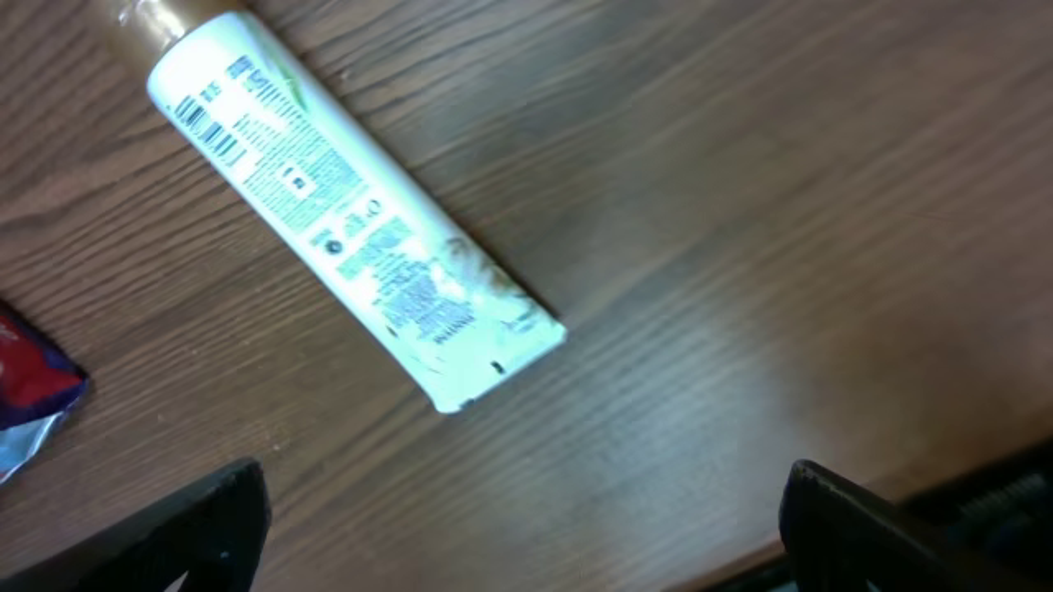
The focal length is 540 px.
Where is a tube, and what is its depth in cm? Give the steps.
Position in the image: (356, 222)
Edges: (284, 239), (378, 144)
Span in pixels = √((378 - 284)² + (239 - 144)²) = 134 px
Real span ≈ 5.4 cm
Distance = focal length × real span / span in pixels = 540 × 5.4 / 134 = 21.8 cm
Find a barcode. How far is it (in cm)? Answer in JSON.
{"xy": [196, 112], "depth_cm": 18.9}
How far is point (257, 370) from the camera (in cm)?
26.7
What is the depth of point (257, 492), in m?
0.093
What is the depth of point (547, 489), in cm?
29.7
